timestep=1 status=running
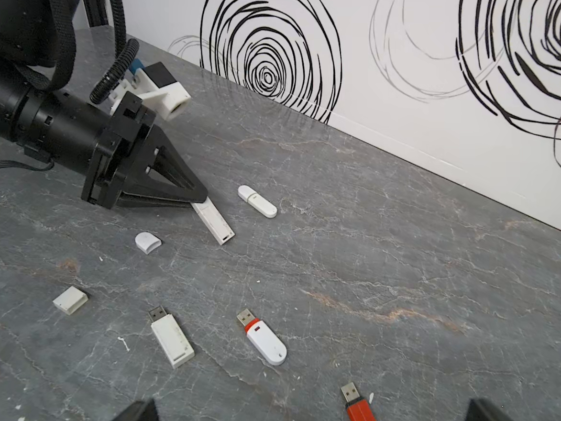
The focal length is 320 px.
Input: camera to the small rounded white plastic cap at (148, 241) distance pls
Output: 0.337 meters.
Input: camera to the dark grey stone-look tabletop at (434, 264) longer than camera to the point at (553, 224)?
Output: No.
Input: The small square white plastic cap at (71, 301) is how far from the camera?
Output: 0.282 meters.
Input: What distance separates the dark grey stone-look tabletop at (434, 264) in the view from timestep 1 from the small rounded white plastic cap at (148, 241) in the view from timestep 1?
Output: 0.322 meters.
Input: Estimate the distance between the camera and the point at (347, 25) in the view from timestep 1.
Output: 0.546 meters.
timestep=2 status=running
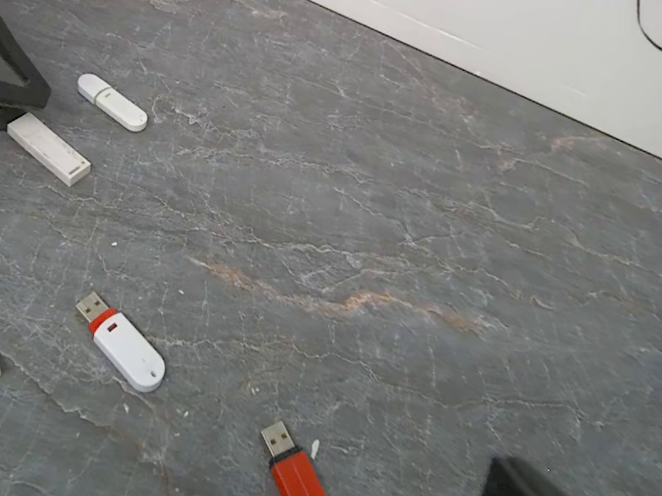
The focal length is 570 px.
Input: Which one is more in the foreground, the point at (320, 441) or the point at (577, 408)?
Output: The point at (320, 441).
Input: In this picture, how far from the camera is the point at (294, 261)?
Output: 0.347 meters.
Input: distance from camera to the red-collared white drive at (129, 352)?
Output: 0.268 meters.
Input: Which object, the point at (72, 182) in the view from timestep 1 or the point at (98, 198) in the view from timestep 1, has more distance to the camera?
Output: The point at (72, 182) in the view from timestep 1.
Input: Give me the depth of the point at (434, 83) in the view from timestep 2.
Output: 0.522 meters.
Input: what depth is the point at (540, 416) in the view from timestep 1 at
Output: 0.253 meters.
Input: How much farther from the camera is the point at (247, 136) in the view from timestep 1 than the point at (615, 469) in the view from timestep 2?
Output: 0.177 meters.
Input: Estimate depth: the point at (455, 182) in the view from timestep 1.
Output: 0.539 meters.
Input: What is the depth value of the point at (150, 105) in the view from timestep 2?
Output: 0.382 meters.
